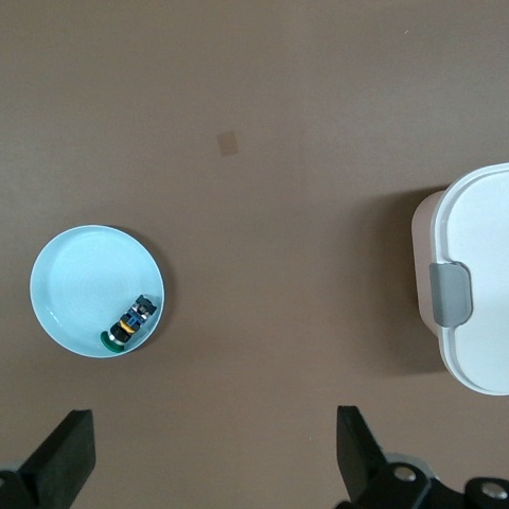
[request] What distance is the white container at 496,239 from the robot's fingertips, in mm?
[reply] 356
